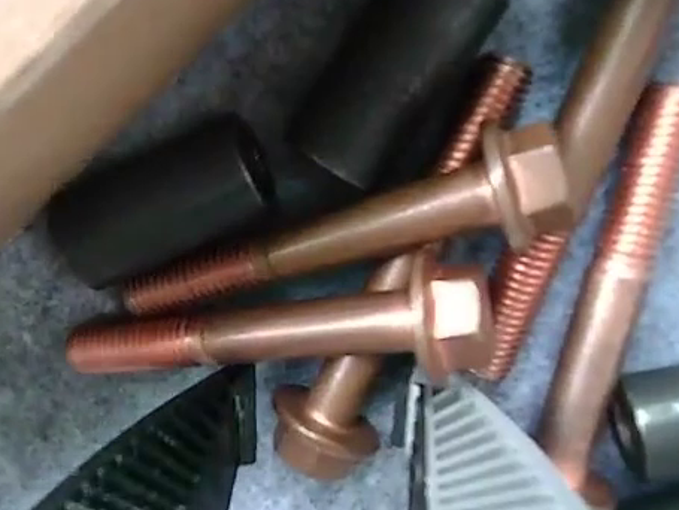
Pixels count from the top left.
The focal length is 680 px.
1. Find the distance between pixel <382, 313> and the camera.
around 10.0 cm
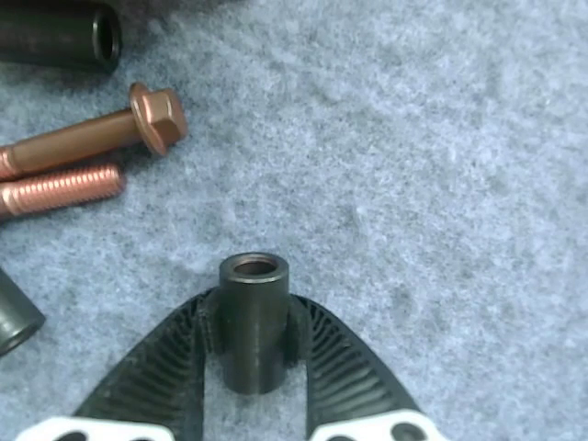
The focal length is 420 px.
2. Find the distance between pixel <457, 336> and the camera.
around 13.3 cm
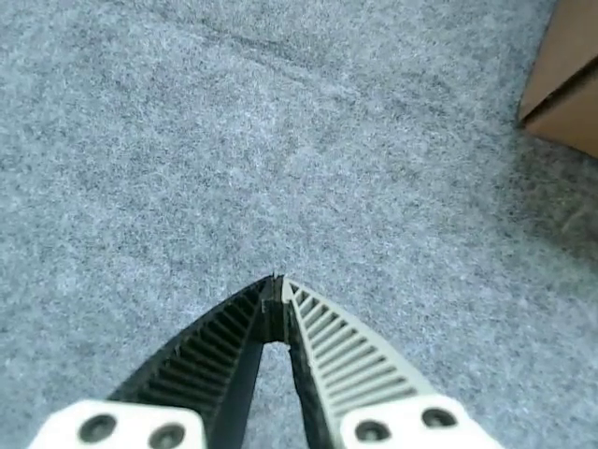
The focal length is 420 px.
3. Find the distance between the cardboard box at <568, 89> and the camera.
around 12.6 cm
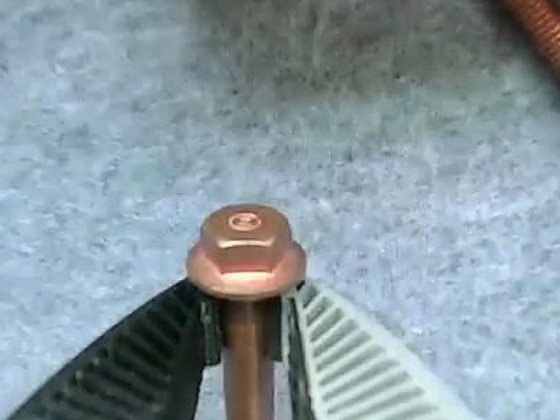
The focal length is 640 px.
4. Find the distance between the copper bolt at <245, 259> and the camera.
around 11.0 cm
